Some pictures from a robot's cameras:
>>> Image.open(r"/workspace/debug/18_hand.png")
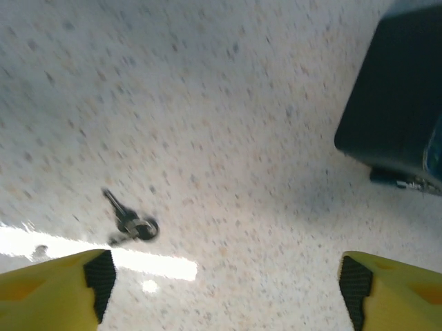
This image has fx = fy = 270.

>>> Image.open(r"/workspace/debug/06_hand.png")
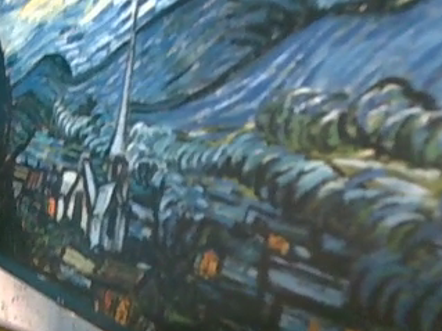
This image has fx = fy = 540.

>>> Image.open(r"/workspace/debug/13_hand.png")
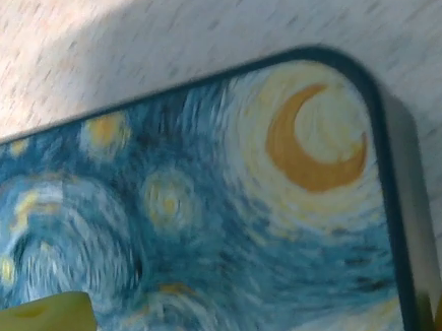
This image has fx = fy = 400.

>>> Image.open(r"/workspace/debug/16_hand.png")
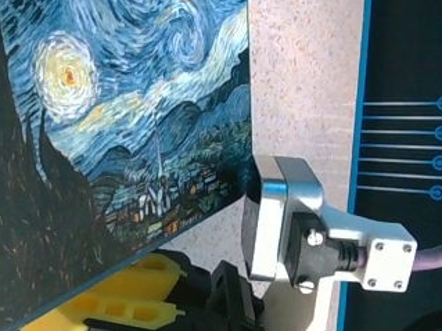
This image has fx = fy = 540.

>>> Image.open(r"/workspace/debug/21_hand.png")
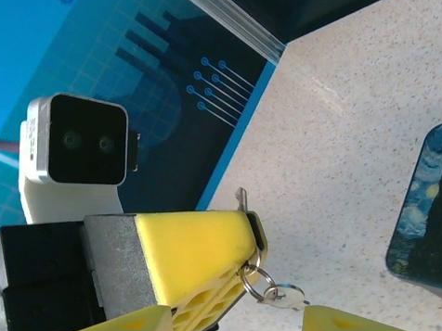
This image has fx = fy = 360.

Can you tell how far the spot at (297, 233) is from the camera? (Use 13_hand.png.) Approx. 3.3 inches.
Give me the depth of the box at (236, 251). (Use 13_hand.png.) Approx. 3.5 inches.
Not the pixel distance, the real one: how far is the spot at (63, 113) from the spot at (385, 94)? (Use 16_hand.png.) Approx. 25.5 inches.
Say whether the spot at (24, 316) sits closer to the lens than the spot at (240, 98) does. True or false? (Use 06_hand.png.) False.
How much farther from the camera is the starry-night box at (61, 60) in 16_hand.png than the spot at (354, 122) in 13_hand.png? 2.4 inches.
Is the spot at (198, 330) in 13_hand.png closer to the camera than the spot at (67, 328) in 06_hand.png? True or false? True.
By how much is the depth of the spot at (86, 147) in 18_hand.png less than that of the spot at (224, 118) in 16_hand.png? 2.9 inches.
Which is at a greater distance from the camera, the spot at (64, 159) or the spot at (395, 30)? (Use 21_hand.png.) The spot at (395, 30).
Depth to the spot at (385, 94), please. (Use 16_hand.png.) Approx. 28.8 inches.
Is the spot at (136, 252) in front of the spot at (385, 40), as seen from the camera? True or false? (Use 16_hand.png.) True.
